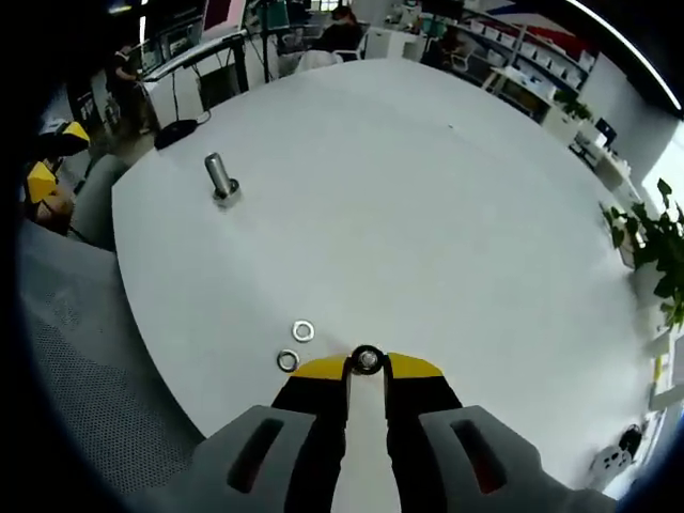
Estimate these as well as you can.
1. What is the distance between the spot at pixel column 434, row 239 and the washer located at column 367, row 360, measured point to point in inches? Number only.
6.4
